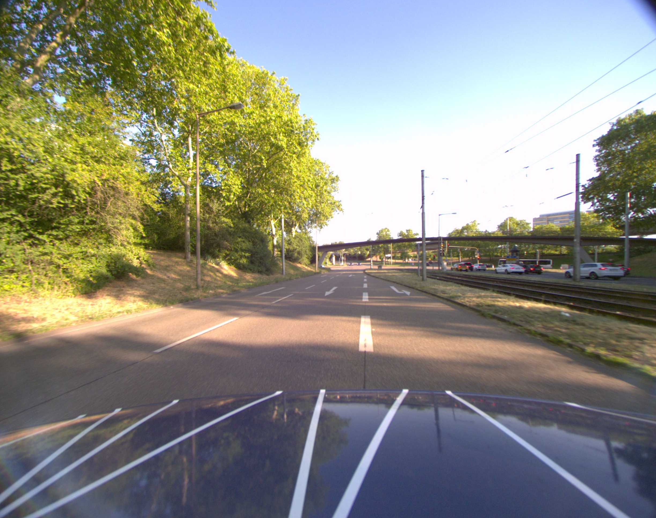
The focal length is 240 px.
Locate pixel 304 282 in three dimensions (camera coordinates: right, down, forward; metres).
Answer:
(-2.25, 2.25, 22.99)

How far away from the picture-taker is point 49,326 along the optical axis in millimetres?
6610

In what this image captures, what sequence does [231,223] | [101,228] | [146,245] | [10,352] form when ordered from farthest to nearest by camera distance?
[231,223] > [146,245] > [101,228] > [10,352]

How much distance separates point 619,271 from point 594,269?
4.46ft

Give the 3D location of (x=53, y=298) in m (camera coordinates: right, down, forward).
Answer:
(-9.74, 1.41, 8.43)

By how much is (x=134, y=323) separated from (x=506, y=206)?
67.6 metres

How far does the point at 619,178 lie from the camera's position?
117 ft

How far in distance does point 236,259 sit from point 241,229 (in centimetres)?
426

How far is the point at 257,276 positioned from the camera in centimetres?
2483

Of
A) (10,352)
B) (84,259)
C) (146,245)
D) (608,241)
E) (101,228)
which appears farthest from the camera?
(608,241)

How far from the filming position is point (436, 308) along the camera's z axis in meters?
9.00

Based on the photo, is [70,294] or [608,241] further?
[608,241]

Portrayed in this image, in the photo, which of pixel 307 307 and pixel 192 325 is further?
pixel 307 307

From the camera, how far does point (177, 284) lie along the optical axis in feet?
46.5

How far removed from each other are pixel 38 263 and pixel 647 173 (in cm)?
5722

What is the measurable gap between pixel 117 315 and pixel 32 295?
2970mm

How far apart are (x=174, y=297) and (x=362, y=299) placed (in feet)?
29.9

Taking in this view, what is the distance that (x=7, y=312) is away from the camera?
23.3 feet

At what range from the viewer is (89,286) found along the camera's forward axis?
31.6ft

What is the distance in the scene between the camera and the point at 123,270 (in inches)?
439

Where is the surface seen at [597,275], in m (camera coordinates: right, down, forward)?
(22.35, 1.42, 20.73)

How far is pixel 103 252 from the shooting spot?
11.2m

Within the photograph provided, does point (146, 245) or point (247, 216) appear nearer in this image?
point (146, 245)
